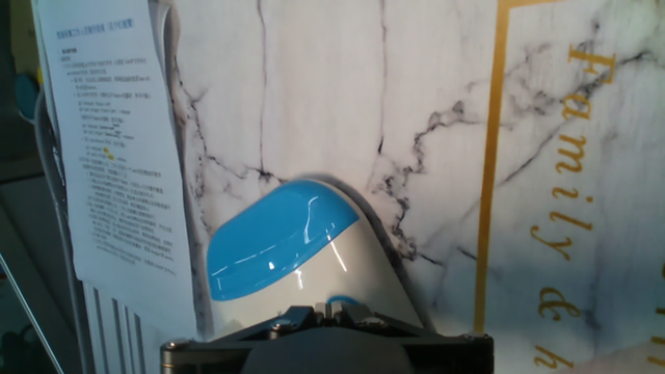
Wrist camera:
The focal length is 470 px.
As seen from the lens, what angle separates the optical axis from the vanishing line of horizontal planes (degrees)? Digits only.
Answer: 50
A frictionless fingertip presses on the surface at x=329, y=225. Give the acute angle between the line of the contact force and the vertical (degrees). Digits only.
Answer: 22
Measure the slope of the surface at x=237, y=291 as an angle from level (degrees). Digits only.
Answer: 4
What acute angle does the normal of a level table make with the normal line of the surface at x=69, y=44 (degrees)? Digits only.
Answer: 2
